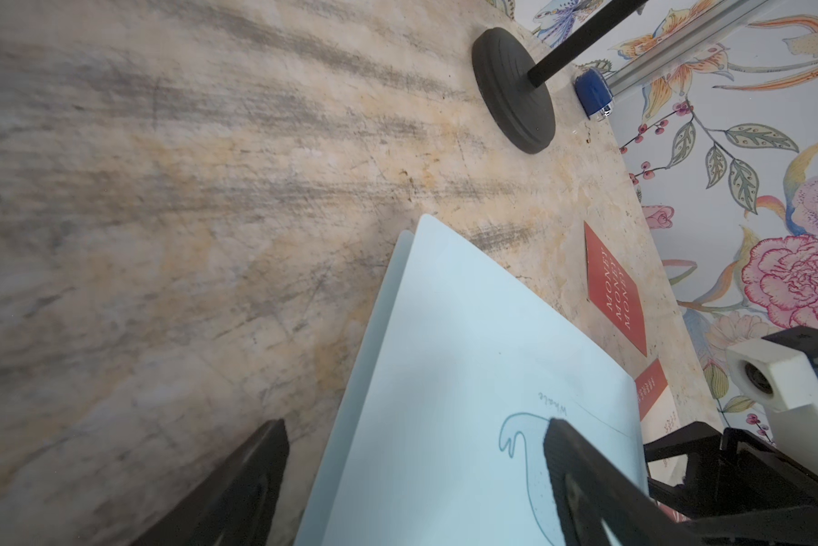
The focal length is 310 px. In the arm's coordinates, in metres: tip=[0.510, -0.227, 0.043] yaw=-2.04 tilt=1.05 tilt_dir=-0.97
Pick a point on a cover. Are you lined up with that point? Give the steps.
Cover: pixel (457, 353)
Spot straight below the gripper: (381, 434)
Gap right in the image ≈ 0.039 m
Gap up in the image ≈ 0.030 m
Image right, in the arm's axes = (cos(yaw), sin(yaw)) = (cos(-2.04), sin(-2.04)) = (-0.452, -0.892)
Image up, in the arm's axes = (-sin(yaw), cos(yaw)) = (0.892, -0.452)
Move = gap right * image right + gap up * image up = 0.039 * (-0.452, -0.892) + 0.030 * (0.892, -0.452) = (0.009, -0.048) m
New position = tip + move = (0.510, -0.227) + (0.009, -0.048) = (0.519, -0.275) m
Distance to move = sqrt(0.009^2 + (-0.048)^2) = 0.049 m
Lined up (within 0.02 m)? 0.049 >= 0.02, so no
